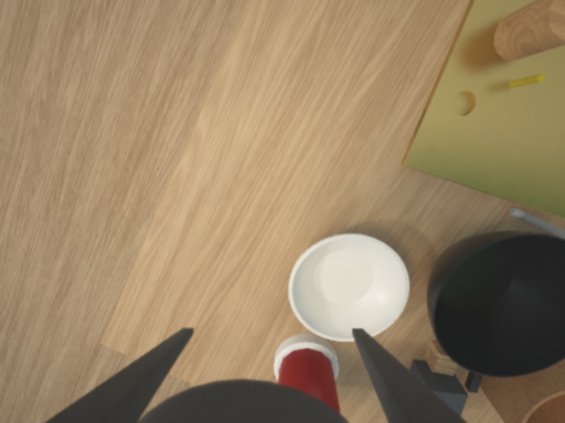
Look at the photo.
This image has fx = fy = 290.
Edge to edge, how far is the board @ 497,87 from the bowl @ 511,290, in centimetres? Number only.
4.0
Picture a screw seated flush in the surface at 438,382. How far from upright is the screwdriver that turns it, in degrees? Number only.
90
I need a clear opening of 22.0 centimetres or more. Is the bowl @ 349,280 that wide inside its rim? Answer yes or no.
No.
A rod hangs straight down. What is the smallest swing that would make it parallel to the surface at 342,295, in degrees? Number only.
90
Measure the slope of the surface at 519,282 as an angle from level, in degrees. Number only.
57
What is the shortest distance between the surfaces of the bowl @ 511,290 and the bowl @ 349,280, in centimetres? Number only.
1.9
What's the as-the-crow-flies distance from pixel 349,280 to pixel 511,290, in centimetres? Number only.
20.9
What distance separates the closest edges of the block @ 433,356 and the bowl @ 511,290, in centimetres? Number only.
3.6
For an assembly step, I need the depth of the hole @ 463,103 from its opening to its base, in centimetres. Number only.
0.8
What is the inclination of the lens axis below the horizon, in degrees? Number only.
74
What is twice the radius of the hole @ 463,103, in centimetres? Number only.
2.6
